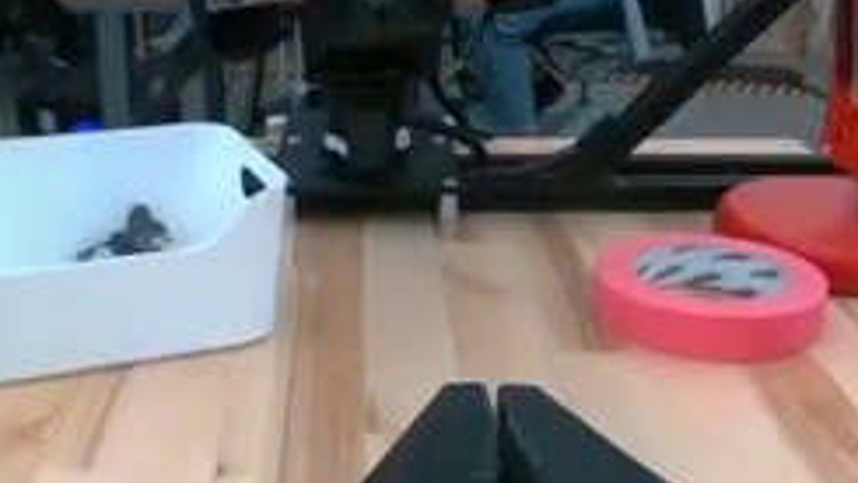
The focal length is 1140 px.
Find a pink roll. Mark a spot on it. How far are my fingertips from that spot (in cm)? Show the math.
Where the fingertips would meet: at (497, 434), depth: about 11.0 cm
Pink roll: at (709, 295), depth: about 57.3 cm
Ahead = object depth - fingertip depth = 57.3 - 11.0 = 46.3 cm
Right of the fingertips: about 15.0 cm
Down from the fingertips: about 1.1 cm
Straight-line distance = sqrt(ahead^2 + right^2 + down^2) = sqrt(46.3^2 + 15.0^2 + 1.1^2) = 48.7 cm
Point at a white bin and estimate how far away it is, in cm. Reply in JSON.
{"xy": [8, 313], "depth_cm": 50.9}
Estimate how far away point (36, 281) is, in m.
0.508
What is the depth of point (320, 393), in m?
0.522
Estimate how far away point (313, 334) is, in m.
0.579
